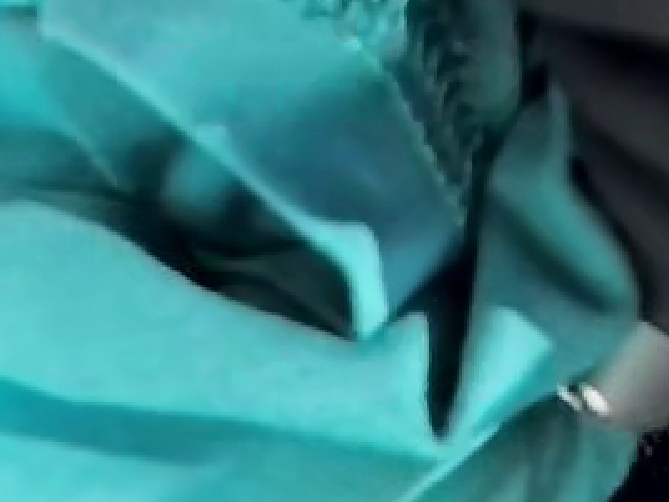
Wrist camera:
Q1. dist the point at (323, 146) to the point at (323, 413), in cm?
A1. 2.7 cm

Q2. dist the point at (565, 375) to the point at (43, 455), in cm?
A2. 5.6 cm

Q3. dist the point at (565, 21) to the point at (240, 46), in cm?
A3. 2.9 cm

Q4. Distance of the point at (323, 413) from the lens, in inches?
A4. 3.1 in

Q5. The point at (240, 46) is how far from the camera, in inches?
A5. 2.8 in

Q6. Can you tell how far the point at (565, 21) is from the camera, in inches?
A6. 2.7 in

